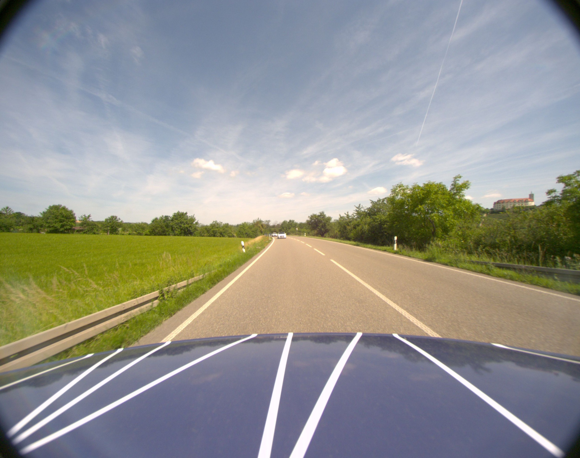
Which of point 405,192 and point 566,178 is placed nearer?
point 405,192

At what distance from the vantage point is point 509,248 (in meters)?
9.27

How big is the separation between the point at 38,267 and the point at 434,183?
27676 mm

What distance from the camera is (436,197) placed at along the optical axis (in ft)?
44.9

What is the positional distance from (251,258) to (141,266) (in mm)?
9349

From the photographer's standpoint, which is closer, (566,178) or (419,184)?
(419,184)

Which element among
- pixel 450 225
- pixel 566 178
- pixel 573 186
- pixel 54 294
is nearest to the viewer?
pixel 54 294

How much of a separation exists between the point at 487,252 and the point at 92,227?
8309 centimetres

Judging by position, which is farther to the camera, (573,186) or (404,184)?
(573,186)

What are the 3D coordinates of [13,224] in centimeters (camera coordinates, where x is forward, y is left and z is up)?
(4953, 6738, 164)

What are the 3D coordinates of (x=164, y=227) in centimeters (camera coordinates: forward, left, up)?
(6716, 4180, 135)

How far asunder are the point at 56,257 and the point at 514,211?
32810 mm

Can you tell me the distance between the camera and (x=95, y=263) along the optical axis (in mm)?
15694

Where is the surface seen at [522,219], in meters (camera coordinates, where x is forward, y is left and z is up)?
(8.96, -10.20, 0.50)

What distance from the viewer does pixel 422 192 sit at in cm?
1387

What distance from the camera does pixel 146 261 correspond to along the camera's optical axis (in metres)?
17.3

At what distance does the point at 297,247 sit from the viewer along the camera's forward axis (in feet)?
60.2

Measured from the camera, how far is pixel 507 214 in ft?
31.4

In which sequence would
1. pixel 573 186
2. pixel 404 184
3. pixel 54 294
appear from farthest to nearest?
pixel 573 186 > pixel 404 184 > pixel 54 294

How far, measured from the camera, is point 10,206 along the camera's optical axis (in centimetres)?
5701

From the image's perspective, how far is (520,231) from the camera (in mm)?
9013

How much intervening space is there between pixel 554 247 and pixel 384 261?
5.70m

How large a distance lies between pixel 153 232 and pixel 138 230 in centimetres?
418
